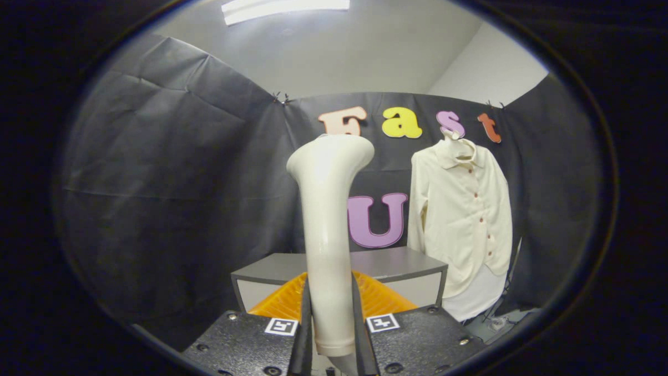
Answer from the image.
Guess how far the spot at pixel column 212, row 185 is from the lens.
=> About 0.498 meters.
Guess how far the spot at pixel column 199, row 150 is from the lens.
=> About 0.448 meters.
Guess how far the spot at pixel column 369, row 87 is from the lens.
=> About 2.229 meters.
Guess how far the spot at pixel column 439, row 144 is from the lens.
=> About 0.594 meters.
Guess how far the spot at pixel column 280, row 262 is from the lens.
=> About 0.510 meters.
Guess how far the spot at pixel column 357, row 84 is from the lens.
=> About 2.134 meters.
